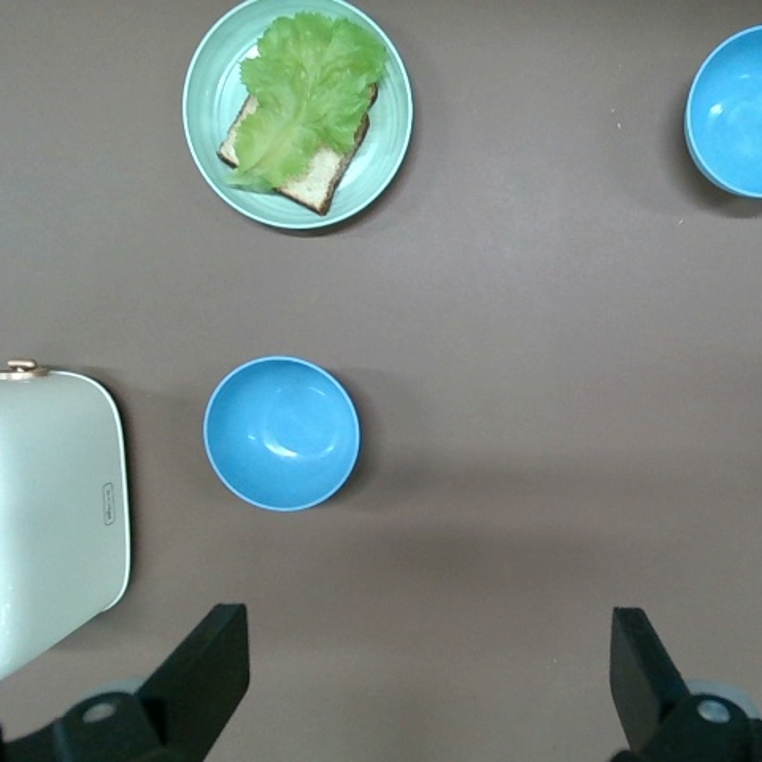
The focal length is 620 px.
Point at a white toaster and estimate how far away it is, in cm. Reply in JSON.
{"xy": [45, 551], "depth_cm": 47.6}
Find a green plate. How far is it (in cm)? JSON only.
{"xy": [215, 91], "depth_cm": 53.9}
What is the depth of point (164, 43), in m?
0.55
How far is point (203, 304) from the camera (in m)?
0.57
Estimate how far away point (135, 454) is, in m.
0.59
